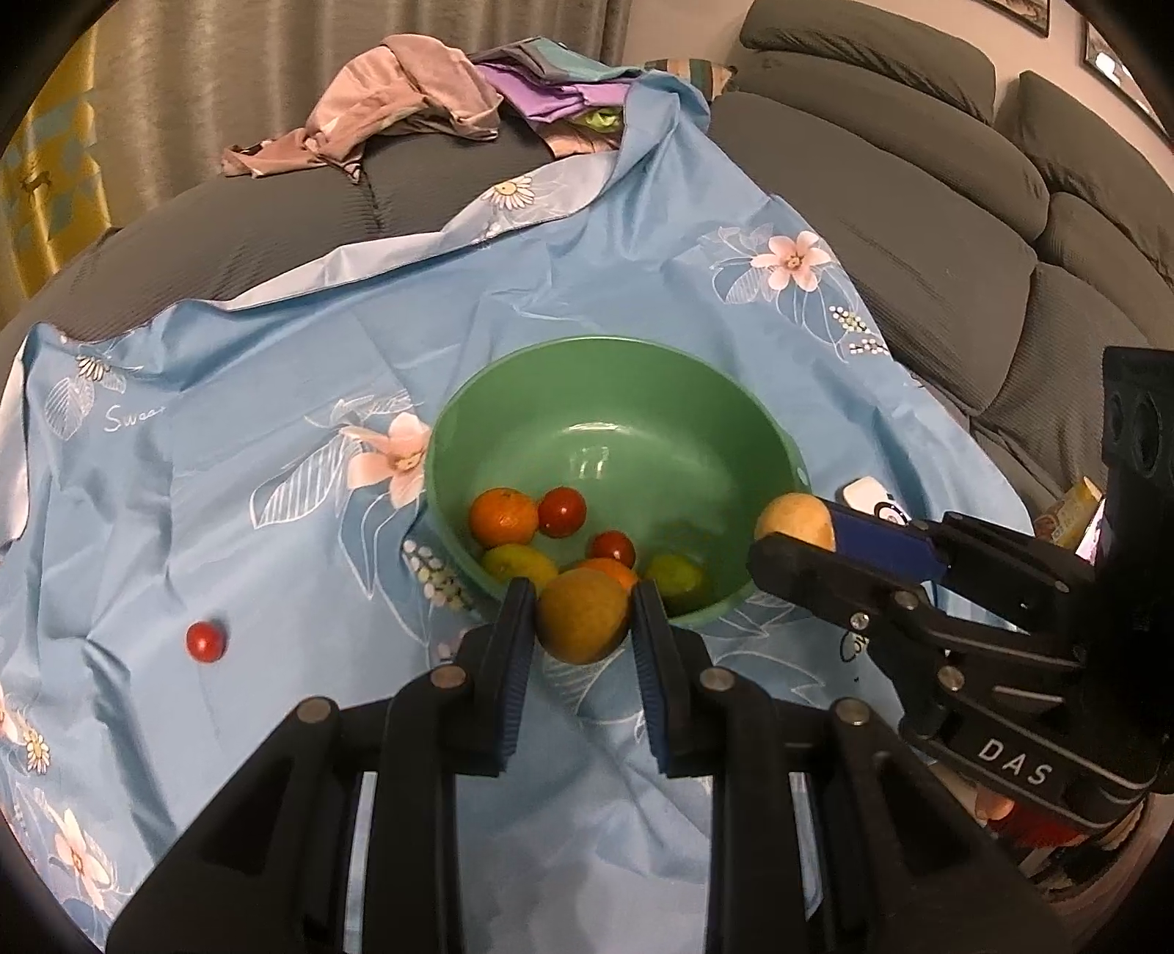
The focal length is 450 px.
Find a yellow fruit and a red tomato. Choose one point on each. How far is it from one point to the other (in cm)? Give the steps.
Yellow fruit: pixel (580, 604), depth ≈ 10.5 cm
Red tomato: pixel (564, 508), depth ≈ 27.1 cm
Gap in the image plane ≈ 1.8 cm
Depth gap = 27.1 - 10.5 = 16.6 cm
Total distance = √(gap in the image plane² + depth gap²) = √(1.8² + 16.6²) = 16.7 cm
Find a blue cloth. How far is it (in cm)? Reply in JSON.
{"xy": [226, 461], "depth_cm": 28.8}
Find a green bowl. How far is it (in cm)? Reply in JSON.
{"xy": [674, 459], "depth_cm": 32.7}
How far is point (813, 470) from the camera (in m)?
0.353
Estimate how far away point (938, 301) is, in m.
0.475
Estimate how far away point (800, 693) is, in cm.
22.1
